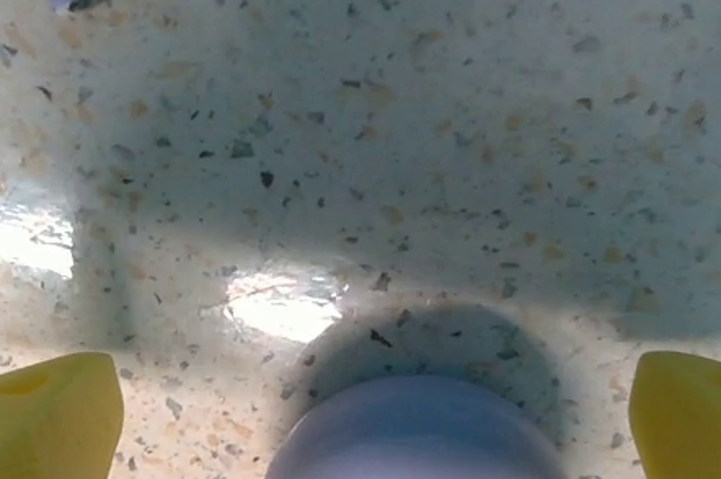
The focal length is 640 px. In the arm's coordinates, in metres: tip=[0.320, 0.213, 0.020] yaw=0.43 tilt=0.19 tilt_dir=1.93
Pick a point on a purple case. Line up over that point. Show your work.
Purple case: at (411, 474)
Going straight down, the gripper lands at: (373, 363)
Gap right in the picture ≈ 0.005 m
Gap up in the picture ≈ -0.011 m
Picture right, in the arm's axes = (cos(yaw), sin(yaw)) = (cos(0.43), sin(0.43)) = (0.909, 0.417)
Picture up, in the arm's axes = (-sin(yaw), cos(yaw)) = (-0.417, 0.909)
Move = gap right * picture right + gap up * picture up = 0.005 * (0.909, 0.417) + (-0.011) * (-0.417, 0.909) = (0.009, -0.008) m
Target = tip + move = (0.320, 0.213) + (0.009, -0.008) = (0.329, 0.205) m
Distance to move = sqrt(0.009^2 + (-0.008)^2) = 0.012 m
Already lined up (within 0.02 m)? 0.012 < 0.02, so yes
